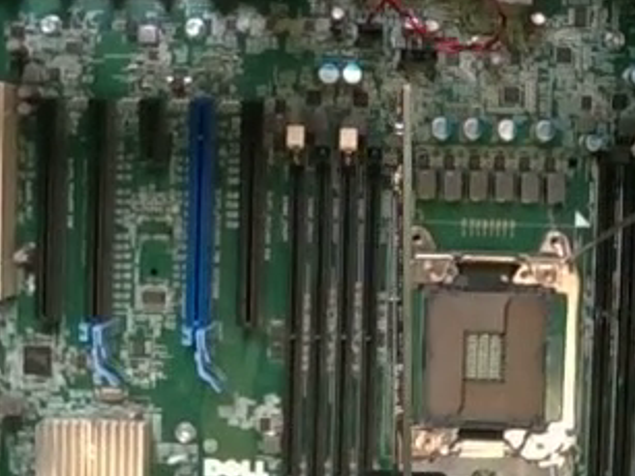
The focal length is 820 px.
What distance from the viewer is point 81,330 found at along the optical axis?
0.33 meters

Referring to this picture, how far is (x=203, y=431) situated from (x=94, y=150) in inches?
4.87

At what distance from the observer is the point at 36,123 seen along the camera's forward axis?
1.084 ft

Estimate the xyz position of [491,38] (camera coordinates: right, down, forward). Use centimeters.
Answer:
(7.1, -8.1, 32.4)

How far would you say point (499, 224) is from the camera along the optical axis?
33.0cm

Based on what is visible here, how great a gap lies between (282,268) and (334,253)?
0.072ft

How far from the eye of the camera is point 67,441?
1.105ft

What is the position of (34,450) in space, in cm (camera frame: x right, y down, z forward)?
(-11.7, 8.7, 34.4)

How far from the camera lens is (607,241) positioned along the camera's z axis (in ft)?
1.06

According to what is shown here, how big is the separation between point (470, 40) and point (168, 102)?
126 mm

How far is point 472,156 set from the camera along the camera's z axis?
0.33 meters

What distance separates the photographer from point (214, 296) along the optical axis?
33.7 centimetres

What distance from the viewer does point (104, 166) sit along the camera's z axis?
0.33 m

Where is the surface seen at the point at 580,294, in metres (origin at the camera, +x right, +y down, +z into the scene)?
(0.107, 0.023, 0.331)

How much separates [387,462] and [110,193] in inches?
6.21

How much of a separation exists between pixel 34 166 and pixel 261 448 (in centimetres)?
14.8

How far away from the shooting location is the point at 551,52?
1.064 ft

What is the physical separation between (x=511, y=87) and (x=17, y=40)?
200 millimetres
